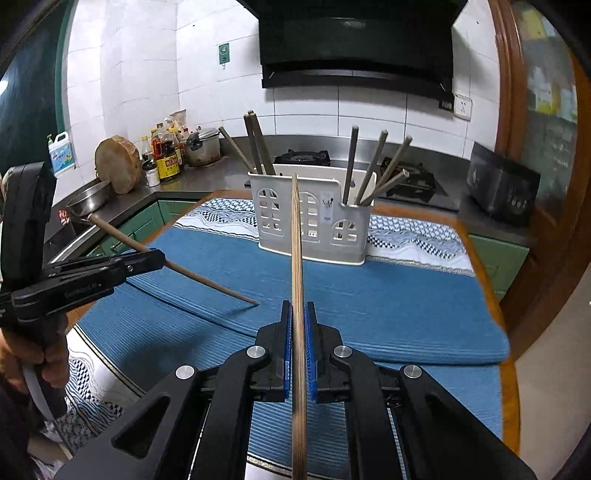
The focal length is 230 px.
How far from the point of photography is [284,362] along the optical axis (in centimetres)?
7.5

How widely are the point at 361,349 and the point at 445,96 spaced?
3.569 ft

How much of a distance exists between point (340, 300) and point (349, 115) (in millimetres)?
970

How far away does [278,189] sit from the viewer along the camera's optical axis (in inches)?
13.07

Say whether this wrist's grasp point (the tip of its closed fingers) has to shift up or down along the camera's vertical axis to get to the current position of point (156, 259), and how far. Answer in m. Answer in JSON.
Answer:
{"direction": "up", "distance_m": 0.029}

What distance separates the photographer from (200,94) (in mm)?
1031

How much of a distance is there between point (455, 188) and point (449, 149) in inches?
9.80

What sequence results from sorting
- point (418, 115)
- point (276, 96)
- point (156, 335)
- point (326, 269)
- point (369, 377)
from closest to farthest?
point (369, 377) < point (156, 335) < point (326, 269) < point (418, 115) < point (276, 96)

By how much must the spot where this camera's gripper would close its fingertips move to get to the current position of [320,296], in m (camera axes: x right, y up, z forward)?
(0.036, -0.028, 0.189)

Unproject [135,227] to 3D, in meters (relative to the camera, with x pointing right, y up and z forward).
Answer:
(-0.669, 0.101, 0.780)

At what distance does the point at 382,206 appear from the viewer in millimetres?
605

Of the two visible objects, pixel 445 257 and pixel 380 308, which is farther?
pixel 445 257

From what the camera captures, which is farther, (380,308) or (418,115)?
(418,115)

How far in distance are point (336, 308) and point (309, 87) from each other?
105.9 cm

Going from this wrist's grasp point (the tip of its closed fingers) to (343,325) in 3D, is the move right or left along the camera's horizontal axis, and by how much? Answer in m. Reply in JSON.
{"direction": "right", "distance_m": 0.061}

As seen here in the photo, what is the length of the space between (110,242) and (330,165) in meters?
0.978

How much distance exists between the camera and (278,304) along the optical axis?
0.309 metres

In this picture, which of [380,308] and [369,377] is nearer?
[369,377]

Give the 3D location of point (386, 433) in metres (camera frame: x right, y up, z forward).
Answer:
(0.024, -0.047, 0.041)

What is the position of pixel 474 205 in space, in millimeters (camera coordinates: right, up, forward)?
(676, 172, 647)

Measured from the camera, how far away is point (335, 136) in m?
1.013

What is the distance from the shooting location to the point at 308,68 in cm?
80.1

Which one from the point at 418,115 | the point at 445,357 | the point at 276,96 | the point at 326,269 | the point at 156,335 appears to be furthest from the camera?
the point at 276,96

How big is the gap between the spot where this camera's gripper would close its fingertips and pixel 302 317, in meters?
0.013

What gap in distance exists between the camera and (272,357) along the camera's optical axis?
77 millimetres

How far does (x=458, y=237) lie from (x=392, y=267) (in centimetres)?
22.8

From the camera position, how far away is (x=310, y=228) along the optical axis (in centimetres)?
35.3
